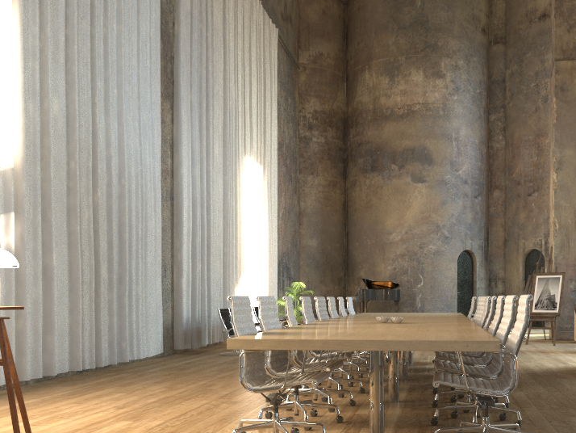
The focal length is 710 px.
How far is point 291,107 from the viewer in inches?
936

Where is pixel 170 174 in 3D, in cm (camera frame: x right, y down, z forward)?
(-210, -72, 1305)

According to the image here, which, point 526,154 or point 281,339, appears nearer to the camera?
point 281,339

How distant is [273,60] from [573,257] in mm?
9800

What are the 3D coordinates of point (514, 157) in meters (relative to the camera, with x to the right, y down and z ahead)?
(7.72, -1.98, 24.35)

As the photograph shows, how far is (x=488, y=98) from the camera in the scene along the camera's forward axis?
25274 mm

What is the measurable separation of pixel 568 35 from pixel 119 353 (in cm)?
1274

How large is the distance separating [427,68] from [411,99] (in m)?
1.14

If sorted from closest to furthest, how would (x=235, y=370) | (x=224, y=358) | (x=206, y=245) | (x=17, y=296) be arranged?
1. (x=17, y=296)
2. (x=235, y=370)
3. (x=224, y=358)
4. (x=206, y=245)

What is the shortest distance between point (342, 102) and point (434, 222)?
18.9 feet

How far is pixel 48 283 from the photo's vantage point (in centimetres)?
853

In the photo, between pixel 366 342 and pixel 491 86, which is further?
pixel 491 86

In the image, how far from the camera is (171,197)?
13025 millimetres

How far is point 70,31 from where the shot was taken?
9.46m

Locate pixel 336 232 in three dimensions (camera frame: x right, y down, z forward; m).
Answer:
(1.74, 0.57, 25.28)

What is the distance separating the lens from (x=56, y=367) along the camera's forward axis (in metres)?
8.47

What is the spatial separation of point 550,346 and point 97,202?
9.34 m

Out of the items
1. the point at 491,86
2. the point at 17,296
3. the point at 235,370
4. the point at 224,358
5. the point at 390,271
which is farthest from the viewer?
the point at 491,86

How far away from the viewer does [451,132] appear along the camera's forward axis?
23.9m

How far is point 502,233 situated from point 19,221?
776 inches

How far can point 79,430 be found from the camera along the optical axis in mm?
5304

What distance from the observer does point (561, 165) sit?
16.5 metres
